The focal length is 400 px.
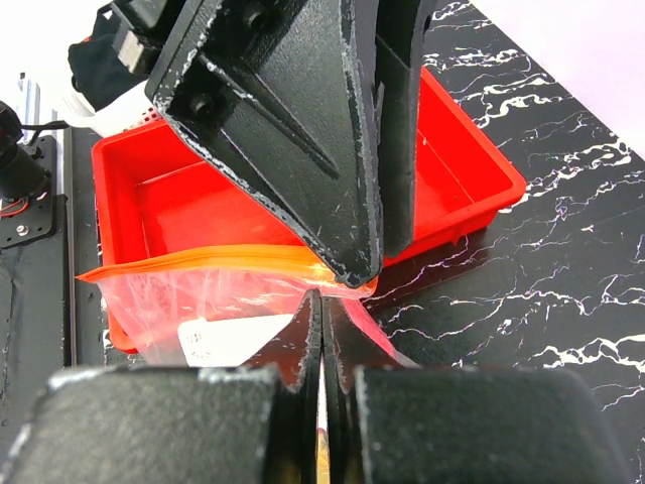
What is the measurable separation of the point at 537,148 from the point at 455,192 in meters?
0.14

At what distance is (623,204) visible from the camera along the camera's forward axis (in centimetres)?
47.6

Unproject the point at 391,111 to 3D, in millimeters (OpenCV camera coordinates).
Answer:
(20, -41, 121)

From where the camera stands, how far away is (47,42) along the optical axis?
596mm

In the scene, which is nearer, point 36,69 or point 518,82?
point 36,69

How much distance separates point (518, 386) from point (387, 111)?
103 mm

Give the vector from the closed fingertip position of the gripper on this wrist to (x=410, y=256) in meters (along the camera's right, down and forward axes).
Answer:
(0.098, -0.008, 0.302)

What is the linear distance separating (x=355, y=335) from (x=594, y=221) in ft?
1.60

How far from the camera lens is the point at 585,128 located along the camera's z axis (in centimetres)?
54.3

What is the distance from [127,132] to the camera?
495mm

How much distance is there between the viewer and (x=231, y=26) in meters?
0.10

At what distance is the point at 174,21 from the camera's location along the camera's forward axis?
0.11 metres

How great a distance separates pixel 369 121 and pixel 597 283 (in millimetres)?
436

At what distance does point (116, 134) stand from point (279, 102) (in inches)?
18.57

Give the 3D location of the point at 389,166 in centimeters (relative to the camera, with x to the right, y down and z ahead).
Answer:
(2.0, -2.5, 12.5)

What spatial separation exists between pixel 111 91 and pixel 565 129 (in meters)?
0.62

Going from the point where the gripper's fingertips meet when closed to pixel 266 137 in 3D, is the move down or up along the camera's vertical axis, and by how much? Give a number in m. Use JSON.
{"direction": "up", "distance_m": 0.051}

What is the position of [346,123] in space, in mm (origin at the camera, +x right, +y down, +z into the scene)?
(5, -32, 103)

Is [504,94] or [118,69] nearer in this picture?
[118,69]

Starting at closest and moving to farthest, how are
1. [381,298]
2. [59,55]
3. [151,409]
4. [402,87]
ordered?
[151,409], [402,87], [381,298], [59,55]

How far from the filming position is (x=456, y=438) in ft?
0.10

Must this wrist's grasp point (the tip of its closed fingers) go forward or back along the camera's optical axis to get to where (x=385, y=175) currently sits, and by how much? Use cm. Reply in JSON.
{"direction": "back", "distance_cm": 2.4}

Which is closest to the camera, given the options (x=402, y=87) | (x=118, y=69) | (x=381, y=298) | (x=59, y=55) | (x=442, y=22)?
(x=402, y=87)

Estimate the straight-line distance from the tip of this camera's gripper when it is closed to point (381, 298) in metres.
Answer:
0.30

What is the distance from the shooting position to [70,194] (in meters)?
0.56

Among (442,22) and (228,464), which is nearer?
(228,464)

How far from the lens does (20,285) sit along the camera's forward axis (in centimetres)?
48.0
